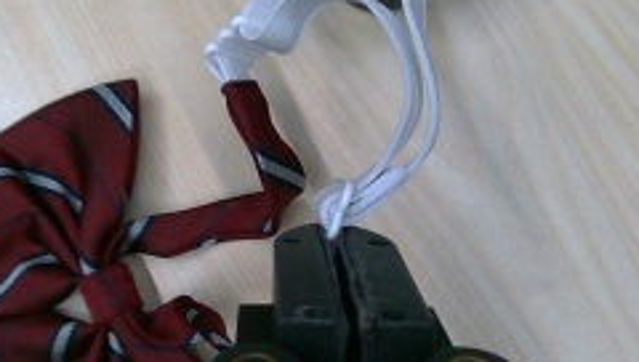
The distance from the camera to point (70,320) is 175 mm.
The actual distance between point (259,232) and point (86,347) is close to 66 mm.
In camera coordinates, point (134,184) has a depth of 186 mm.
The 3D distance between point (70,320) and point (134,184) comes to 48 mm.
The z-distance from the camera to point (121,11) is 195 mm.
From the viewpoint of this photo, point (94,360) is 170 mm away.
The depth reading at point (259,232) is 183 mm.
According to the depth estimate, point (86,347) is 173 mm from the camera.
